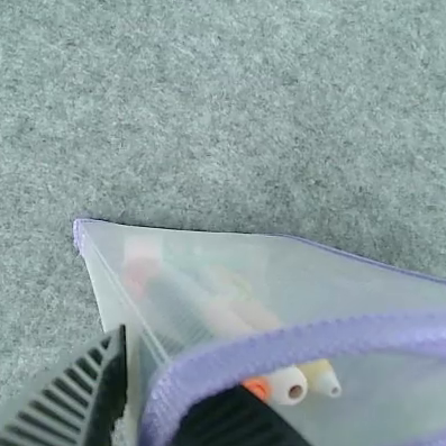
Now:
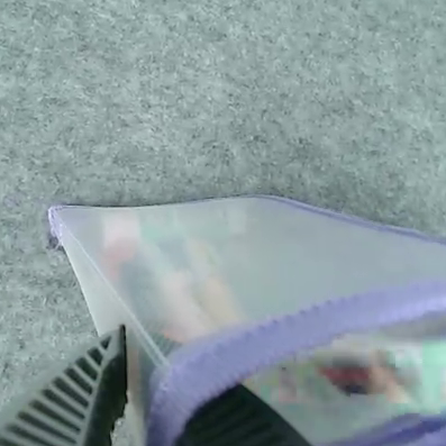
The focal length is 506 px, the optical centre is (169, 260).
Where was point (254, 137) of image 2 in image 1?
[315, 181]
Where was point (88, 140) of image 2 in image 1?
[156, 167]
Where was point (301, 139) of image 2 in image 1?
[361, 188]
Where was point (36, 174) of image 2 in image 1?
[104, 195]
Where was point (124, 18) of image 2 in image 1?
[202, 55]
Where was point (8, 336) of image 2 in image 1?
[59, 349]
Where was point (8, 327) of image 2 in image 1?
[60, 340]
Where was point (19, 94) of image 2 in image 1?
[96, 117]
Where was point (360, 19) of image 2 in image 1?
[428, 78]
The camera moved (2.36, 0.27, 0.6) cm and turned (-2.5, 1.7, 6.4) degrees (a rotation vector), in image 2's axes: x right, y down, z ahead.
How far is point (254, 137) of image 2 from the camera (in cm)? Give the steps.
In image 1: (315, 181)
Lens distortion: small
With the camera's turn undone = (315, 181) rotated by (2.5, -1.7, -6.4) degrees = (289, 144)
Disparity in x = 289 − 254 = 35 px
Pixels from centre = 289 − 169 = 120 px
Depth = (focal length × move right − pixels from centre × move ahead) ÷ disparity = (506 × 2.36 − 120 × 0.6) ÷ 35 = (1194.16 − 72) ÷ 35 = 1122.16 ÷ 35 = 32.1 cm
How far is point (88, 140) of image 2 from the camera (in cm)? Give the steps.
In image 1: (156, 167)
Lens distortion: small
With the camera's turn undone = (156, 167) rotated by (2.5, -1.7, -6.4) degrees = (129, 147)
Disparity in x = 129 − 88 = 41 px
Pixels from centre = 129 − 169 = -40 px
Depth = (focal length × move right − pixels from centre × move ahead) ÷ disparity = (506 × 2.36 − (-40) × 0.6) ÷ 41 = (1194.16 − (-24)) ÷ 41 = 1218.16 ÷ 41 = 29.7 cm
